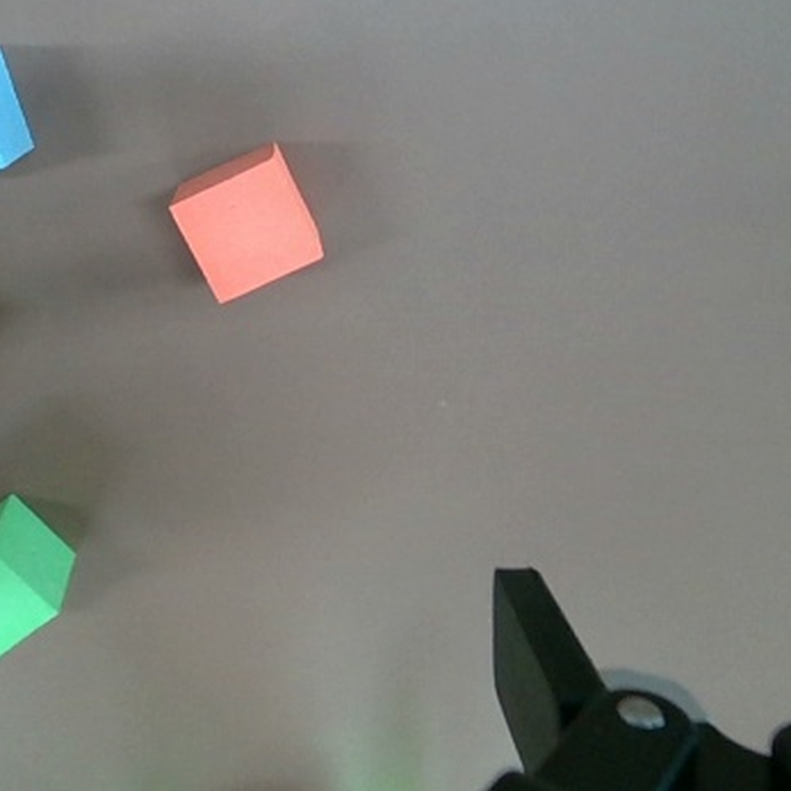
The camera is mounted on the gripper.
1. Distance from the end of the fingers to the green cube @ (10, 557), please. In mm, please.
Around 417 mm, I'd say.
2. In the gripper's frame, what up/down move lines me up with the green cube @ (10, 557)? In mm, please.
Move the gripper 158 mm down.
